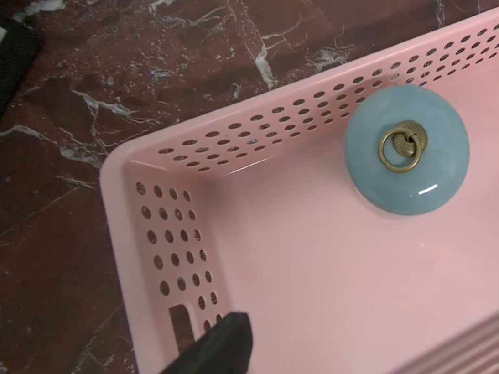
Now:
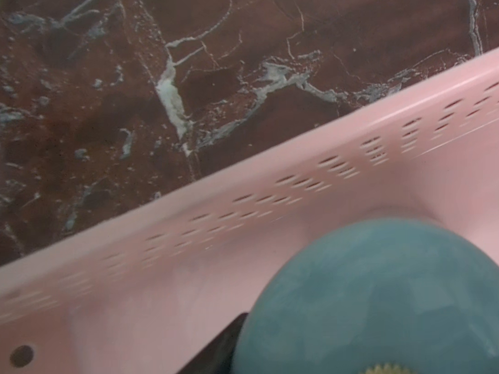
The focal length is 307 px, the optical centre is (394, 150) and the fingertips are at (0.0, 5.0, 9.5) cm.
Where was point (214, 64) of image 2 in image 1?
[290, 49]
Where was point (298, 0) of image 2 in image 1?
[340, 17]
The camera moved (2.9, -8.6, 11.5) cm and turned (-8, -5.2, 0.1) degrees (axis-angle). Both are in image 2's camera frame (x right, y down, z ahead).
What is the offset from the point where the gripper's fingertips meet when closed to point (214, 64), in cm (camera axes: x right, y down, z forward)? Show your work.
Match in image 1: (290, 49)
Lens distortion: small
Corrected for the turn = (290, 49) rotated by (8, 5.2, -0.1) degrees = (315, 3)
Parallax in x = 315 − 214 = 101 px
Pixels from centre = 315 − 394 = -79 px
Depth = (focal length × move right − pixels from centre × move ahead) ÷ parallax = (307 × 2.9 − (-79) × 11.5) ÷ 101 = (890.3 − (-908.5)) ÷ 101 = 1798.8 ÷ 101 = 17.8 cm
Right of the camera ≈ -10.5 cm
Down from the camera ≈ -4.6 cm
Offset = (right, down, depth) − fingertips = (-10.5, -4.6, 17.8) − (0.0, 5.0, 9.5) = (-10.5, -9.6, 8.3) cm
If I closed now, would that point be between the fingertips? no
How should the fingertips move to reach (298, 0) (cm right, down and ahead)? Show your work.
Match in image 1: (340, 17)
Lens distortion: small
Corrected for the turn = (340, 17) rotated by (8, 5.2, -0.1) degrees = (365, -35)
Parallax in x = 365 − 298 = 67 px
Pixels from centre = 365 − 394 = -29 px
Depth = (focal length × move right − pixels from centre × move ahead) ÷ parallax = (307 × 2.9 − (-29) × 11.5) ÷ 67 = (890.3 − (-333.5)) ÷ 67 = 1223.8 ÷ 67 = 18.3 cm
Right of the camera ≈ -5.7 cm
Down from the camera ≈ -8.3 cm
Offset = (right, down, depth) − fingertips = (-5.7, -8.3, 18.3) − (0.0, 5.0, 9.5) = (-5.7, -13.3, 8.8) cm
If I closed now, would that point be between the fingertips? no
